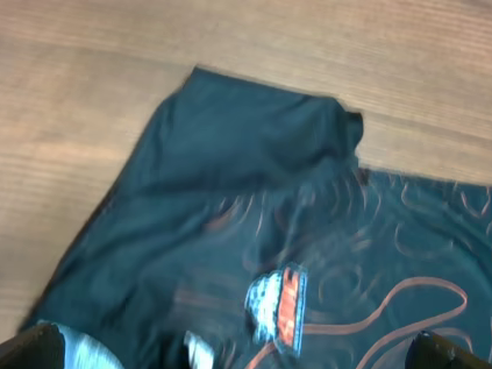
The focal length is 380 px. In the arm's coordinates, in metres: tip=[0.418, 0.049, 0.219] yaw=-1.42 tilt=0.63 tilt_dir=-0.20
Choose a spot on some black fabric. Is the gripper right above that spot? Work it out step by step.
Black fabric: at (471, 262)
Going straight down, the gripper lands at: (172, 284)
Offset right in the image ≈ 0.302 m
Offset up in the image ≈ 0.020 m
Image right, in the arm's axes = (cos(yaw), sin(yaw)) = (cos(-1.42), sin(-1.42)) = (0.150, -0.989)
Image up, in the arm's axes = (-sin(yaw), cos(yaw)) = (0.989, 0.150)
Move = offset right × image right + offset up × image up = 0.302 × (0.150, -0.989) + 0.020 × (0.989, 0.150) = (0.065, -0.296) m
New position = tip + move = (0.418, 0.049) + (0.065, -0.296) = (0.483, -0.247) m
Distance to move = √(0.065² + (-0.296)²) = 0.303 m
Lined up (within 0.02 m)? 0.303 ≥ 0.02, so no
